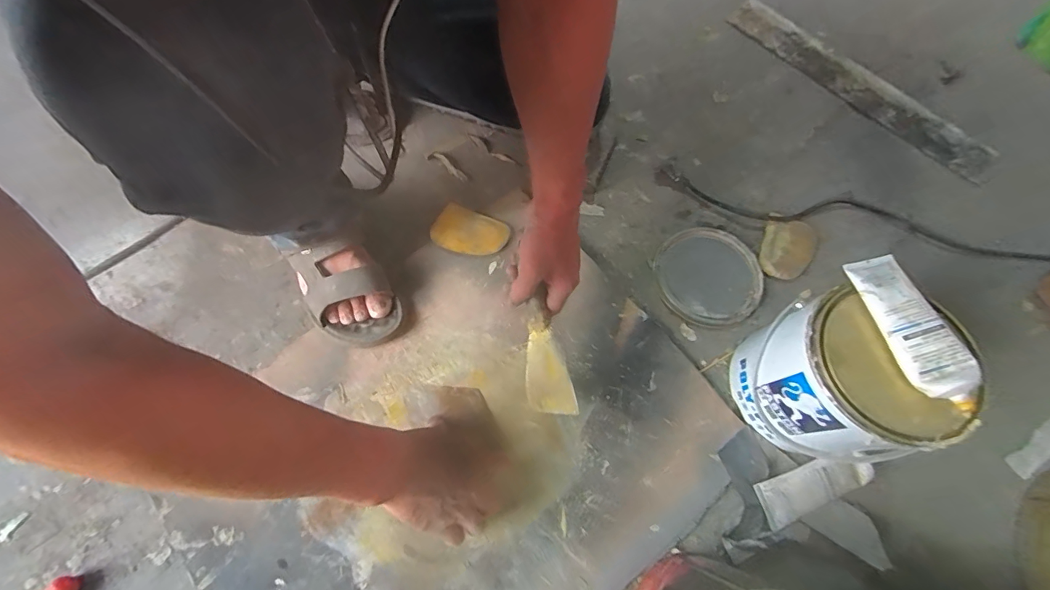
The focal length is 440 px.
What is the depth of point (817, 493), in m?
0.471
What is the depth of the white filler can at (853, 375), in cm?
45.7
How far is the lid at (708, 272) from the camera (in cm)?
59.0
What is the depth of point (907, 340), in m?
0.376
